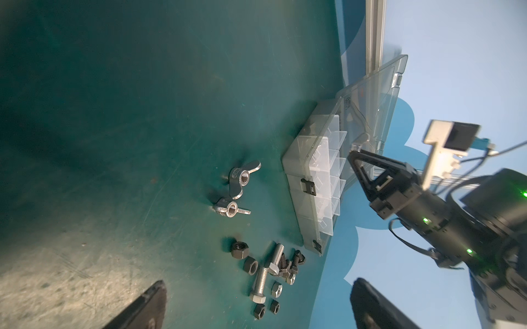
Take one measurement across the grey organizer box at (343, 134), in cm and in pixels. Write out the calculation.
Real size ≈ 37.2 cm
Endpoints: (296, 216), (385, 64)
Size in pixels = sqrt((385 - 296)^2 + (216 - 64)^2) = 176 px
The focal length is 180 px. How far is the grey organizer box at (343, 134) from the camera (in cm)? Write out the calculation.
Distance = focal length * real size / size in pixels = 180 * 37.2 / 176 = 38.0 cm
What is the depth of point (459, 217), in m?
0.248
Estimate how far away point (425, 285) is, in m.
0.644
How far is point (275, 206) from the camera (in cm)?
31.1
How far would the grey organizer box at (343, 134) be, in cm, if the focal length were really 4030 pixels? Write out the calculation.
Distance = focal length * real size / size in pixels = 4030 * 37.2 / 176 = 851.8 cm
